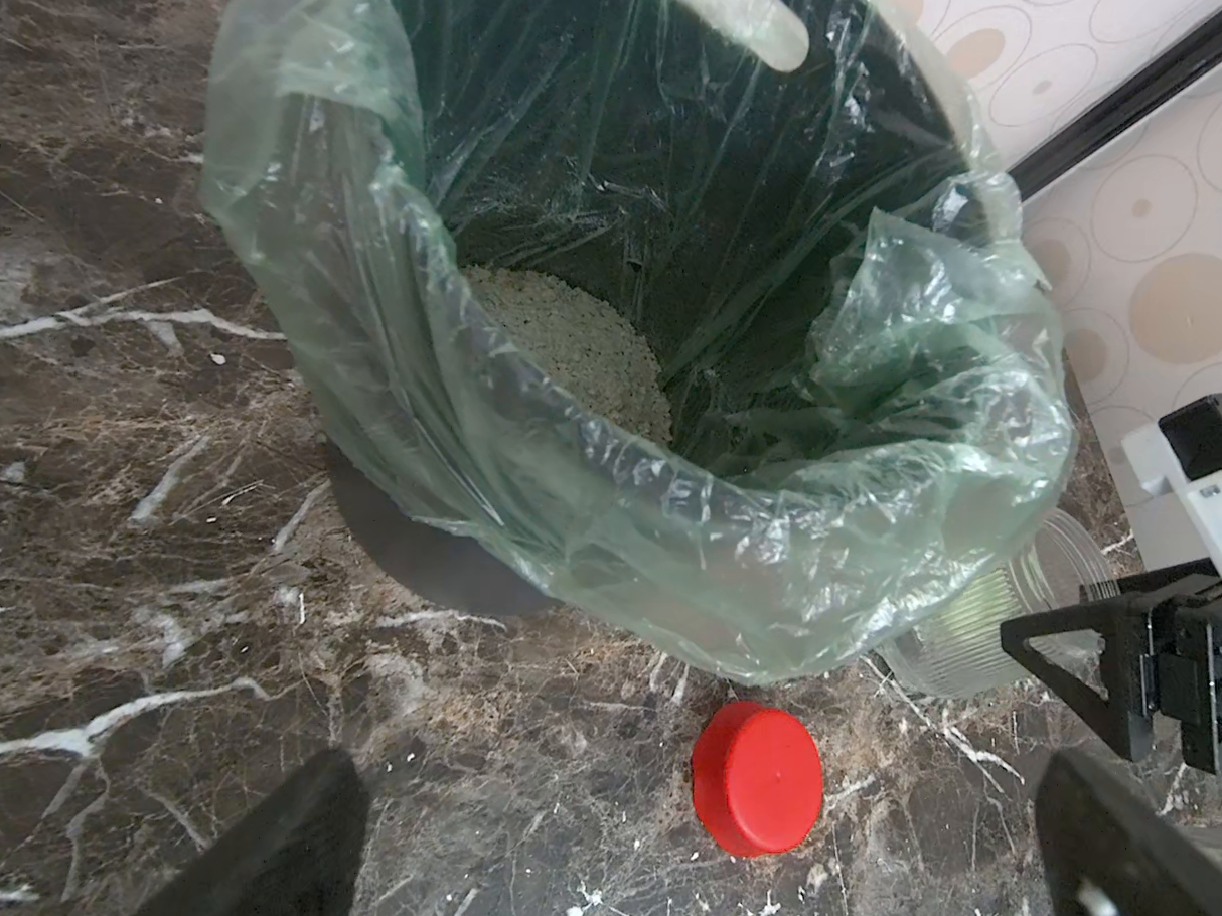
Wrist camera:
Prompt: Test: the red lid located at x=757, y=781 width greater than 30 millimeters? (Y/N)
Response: Y.

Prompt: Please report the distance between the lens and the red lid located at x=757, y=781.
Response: About 13.9 inches.

